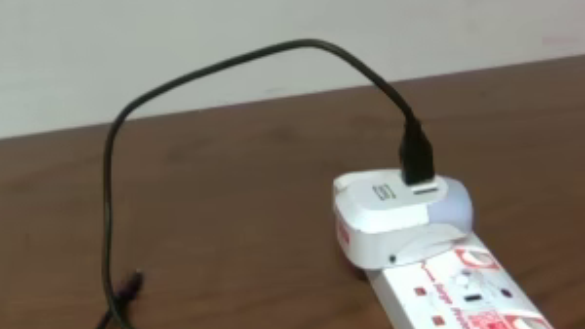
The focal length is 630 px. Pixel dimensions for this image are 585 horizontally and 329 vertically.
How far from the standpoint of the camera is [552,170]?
469 mm

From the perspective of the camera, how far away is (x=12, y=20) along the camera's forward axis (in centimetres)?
52.5

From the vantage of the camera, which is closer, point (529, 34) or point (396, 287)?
point (396, 287)

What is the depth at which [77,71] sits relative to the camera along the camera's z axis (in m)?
0.557

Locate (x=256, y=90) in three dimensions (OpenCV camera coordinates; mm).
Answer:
(-36, -69, 606)

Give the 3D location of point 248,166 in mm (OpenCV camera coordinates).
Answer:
(-36, 2, 500)

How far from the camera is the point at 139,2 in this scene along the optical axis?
1.784 ft

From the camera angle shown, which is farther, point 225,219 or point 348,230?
point 225,219

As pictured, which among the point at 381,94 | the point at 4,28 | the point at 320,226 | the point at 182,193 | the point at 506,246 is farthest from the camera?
the point at 381,94

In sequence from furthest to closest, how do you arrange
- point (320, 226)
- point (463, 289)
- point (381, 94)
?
point (381, 94), point (320, 226), point (463, 289)

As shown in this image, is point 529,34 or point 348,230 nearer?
point 348,230

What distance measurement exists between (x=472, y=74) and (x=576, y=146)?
0.498 feet

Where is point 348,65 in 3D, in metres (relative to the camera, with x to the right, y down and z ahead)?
(0.049, -0.092, 0.614)

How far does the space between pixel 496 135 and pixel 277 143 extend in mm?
168

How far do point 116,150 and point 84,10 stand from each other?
0.407ft

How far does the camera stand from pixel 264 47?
586 mm

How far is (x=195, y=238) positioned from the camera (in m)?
0.417

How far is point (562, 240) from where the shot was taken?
39.7 centimetres

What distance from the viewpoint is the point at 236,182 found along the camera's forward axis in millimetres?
480

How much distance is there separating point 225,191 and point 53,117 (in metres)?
0.214

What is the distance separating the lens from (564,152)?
0.490 metres

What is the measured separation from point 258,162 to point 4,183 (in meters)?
0.213
